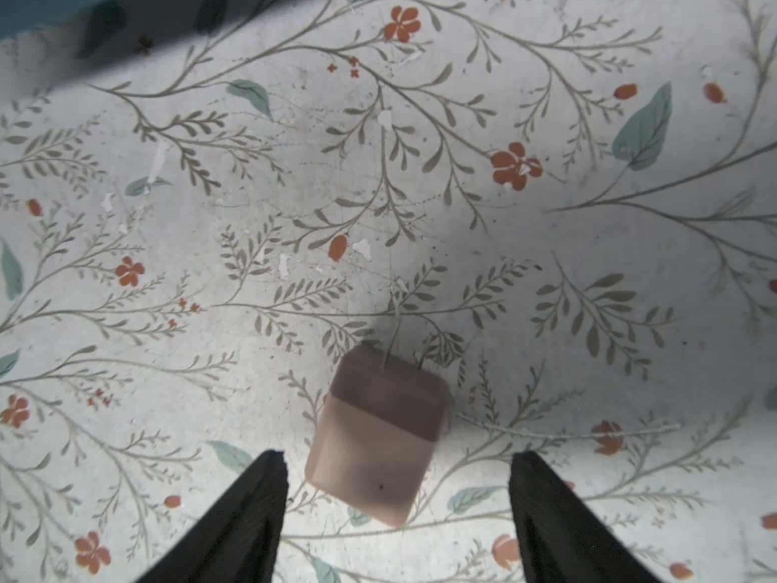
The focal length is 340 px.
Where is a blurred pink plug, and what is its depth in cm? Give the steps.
Position in the image: (377, 434)
Edge pixels: (322, 410), (432, 456)
Size in pixels = sqrt((432 - 322)**2 + (456 - 410)**2) = 119 px
Actual size ~ 4.0 cm
Distance from the camera = focal length * actual size / size in pixels = 340 * 4.0 / 119 = 11.4 cm
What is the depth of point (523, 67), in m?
0.138
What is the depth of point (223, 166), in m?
0.154
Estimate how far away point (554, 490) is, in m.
0.079
